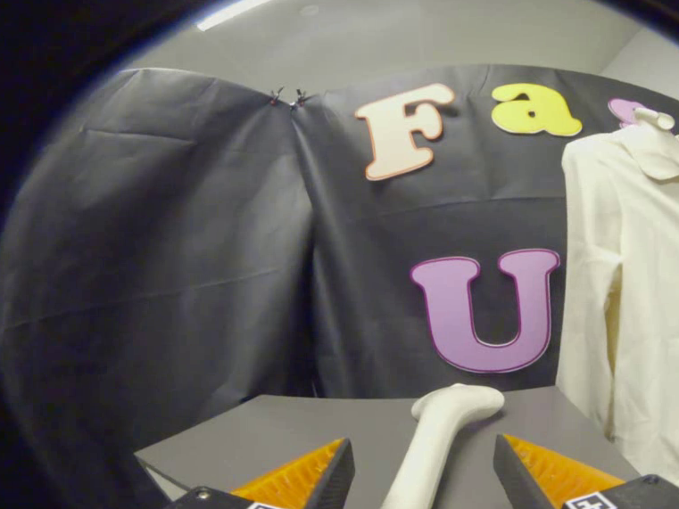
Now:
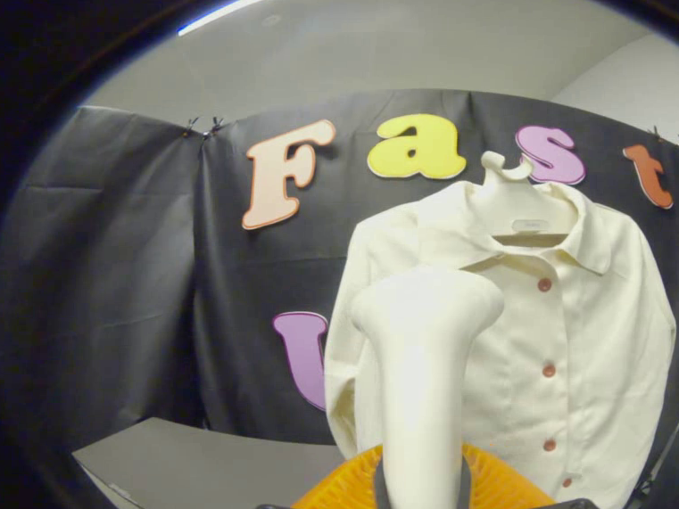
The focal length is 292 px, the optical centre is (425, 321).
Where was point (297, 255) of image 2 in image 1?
[438, 200]
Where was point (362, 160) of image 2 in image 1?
[487, 118]
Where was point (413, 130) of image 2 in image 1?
[525, 96]
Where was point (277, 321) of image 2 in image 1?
[417, 271]
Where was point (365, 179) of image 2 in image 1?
[494, 134]
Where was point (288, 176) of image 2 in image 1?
[414, 130]
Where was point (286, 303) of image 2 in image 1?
[426, 251]
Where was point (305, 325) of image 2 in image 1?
[452, 272]
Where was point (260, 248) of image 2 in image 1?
[391, 198]
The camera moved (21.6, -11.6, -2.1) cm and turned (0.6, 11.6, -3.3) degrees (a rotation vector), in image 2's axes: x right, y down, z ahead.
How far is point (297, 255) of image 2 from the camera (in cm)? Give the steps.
In image 1: (438, 200)
Lens distortion: too large to triangulate
Depth by eye ≈ 59.3 cm
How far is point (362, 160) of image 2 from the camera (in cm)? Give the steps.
In image 1: (487, 118)
Lens distortion: too large to triangulate
Depth by eye ≈ 56.7 cm
